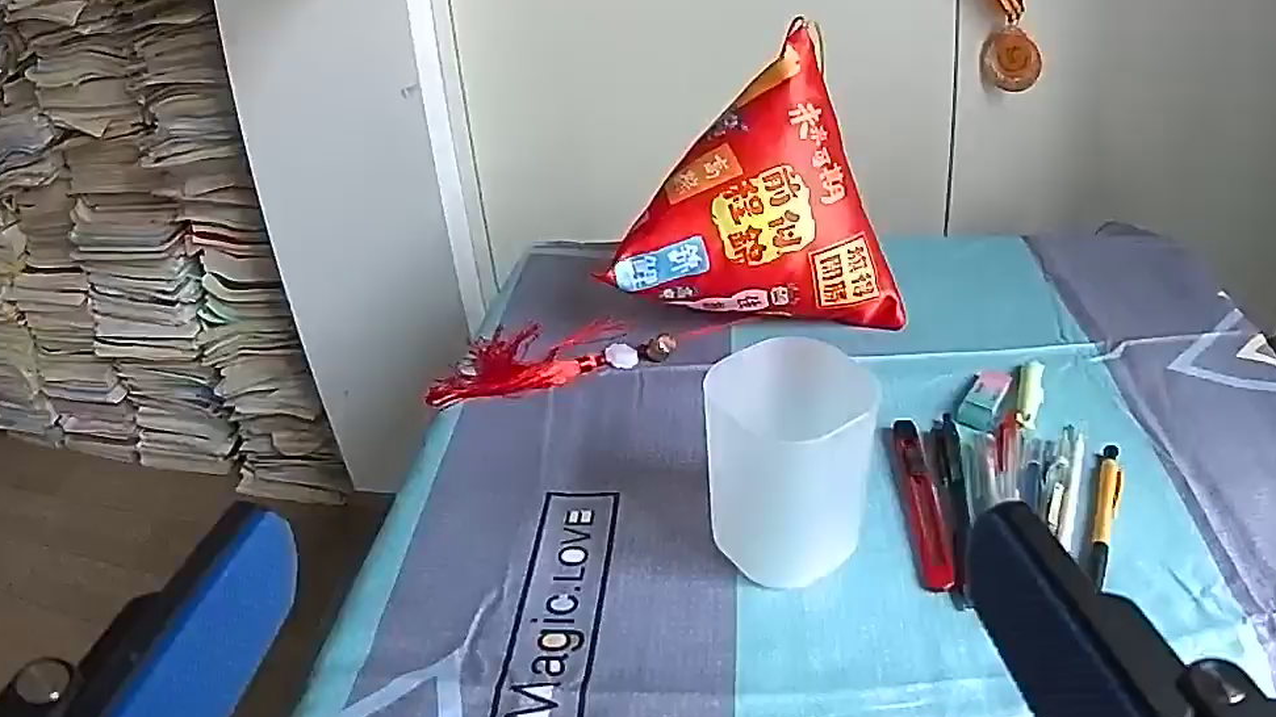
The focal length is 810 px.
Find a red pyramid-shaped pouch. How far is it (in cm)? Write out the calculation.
Position in the image: (757, 223)
Opposite edges: (618, 248), (851, 173)
Apparent size = √((851 - 618)² + (248 - 173)²) = 245 px
Actual size ≈ 15.8 cm
Depth = focal length × actual size / apparent size = 810 × 15.8 / 245 = 52.2 cm
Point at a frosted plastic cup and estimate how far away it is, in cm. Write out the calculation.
Position in the image: (786, 407)
Opposite edges: (790, 338), (790, 587)
Apparent size = 587 - 338 = 249 px
Actual size ≈ 11.7 cm
Depth = focal length × actual size / apparent size = 810 × 11.7 / 249 = 38.1 cm
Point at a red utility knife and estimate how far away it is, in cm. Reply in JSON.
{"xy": [917, 490], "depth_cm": 39.1}
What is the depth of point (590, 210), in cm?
88.6
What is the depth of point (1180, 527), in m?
0.34
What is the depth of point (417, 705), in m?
0.30
